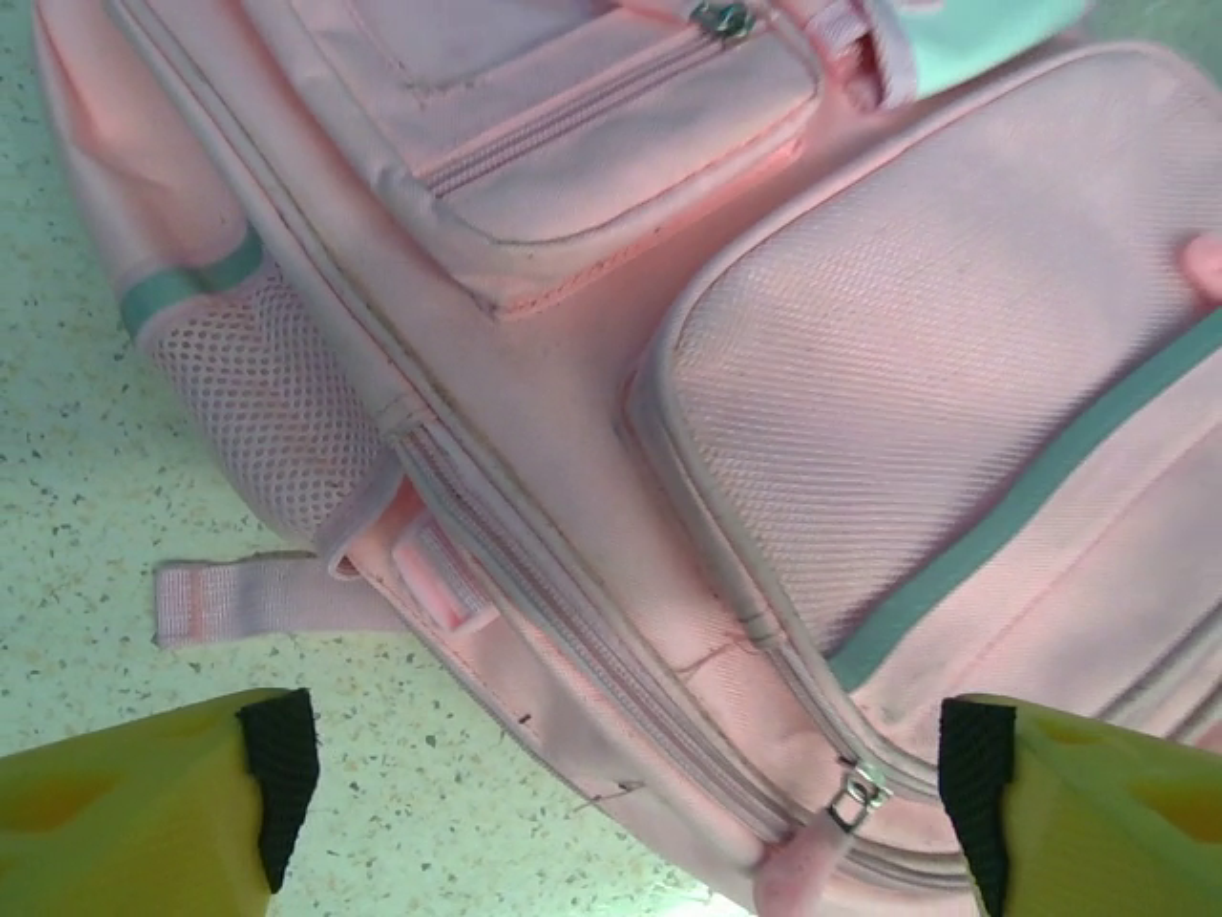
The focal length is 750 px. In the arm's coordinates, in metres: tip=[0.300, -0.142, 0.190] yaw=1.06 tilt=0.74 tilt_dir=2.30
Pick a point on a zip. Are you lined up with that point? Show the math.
Zip: pixel (718, 27)
Spot straight below the gripper: (511, 676)
Gap right in the image ≈ 0.041 m
Gap up in the image ≈ 0.162 m
Image right, in the arm's axes = (cos(yaw), sin(yaw)) = (cos(1.06), sin(1.06)) = (0.489, 0.872)
Image up, in the arm's axes = (-sin(yaw), cos(yaw)) = (-0.872, 0.489)
Move = gap right × image right + gap up × image up = 0.041 × (0.489, 0.872) + 0.162 × (-0.872, 0.489) = (-0.121, 0.115) m
Target = tip + move = (0.300, -0.142) + (-0.121, 0.115) = (0.179, -0.027) m
Distance to move = √((-0.121)² + 0.115²) = 0.167 m
Lined up (within 0.02 m)? 0.167 ≥ 0.02, so no
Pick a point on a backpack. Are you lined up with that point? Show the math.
Backpack: pixel (736, 367)
Spot straight below the gripper: (511, 676)
Gap right in the image ≈ 0.041 m
Gap up in the image ≈ 0.070 m
Image right, in the arm's axes = (cos(yaw), sin(yaw)) = (cos(1.06), sin(1.06)) = (0.489, 0.872)
Image up, in the arm's axes = (-sin(yaw), cos(yaw)) = (-0.872, 0.489)
Move = gap right × image right + gap up × image up = 0.041 × (0.489, 0.872) + 0.070 × (-0.872, 0.489) = (-0.041, 0.070) m
Target = tip + move = (0.300, -0.142) + (-0.041, 0.070) = (0.259, -0.072) m
Distance to move = √((-0.041)² + 0.070²) = 0.081 m
Lined up (within 0.02 m)? 0.081 ≥ 0.02, so no
